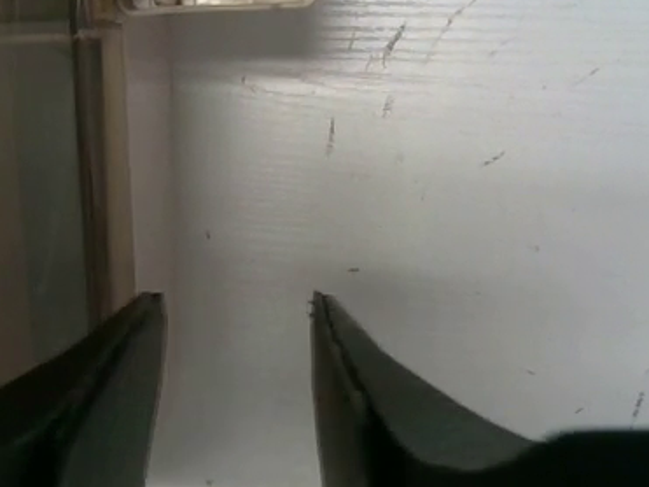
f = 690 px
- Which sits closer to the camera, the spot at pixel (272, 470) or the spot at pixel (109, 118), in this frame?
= spot at pixel (109, 118)
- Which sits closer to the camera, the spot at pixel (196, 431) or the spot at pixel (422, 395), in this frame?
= spot at pixel (422, 395)
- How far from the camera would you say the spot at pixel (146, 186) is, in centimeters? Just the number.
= 28.1
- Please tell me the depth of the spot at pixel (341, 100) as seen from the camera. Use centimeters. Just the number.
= 27.3
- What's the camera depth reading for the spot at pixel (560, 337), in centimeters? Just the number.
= 29.2
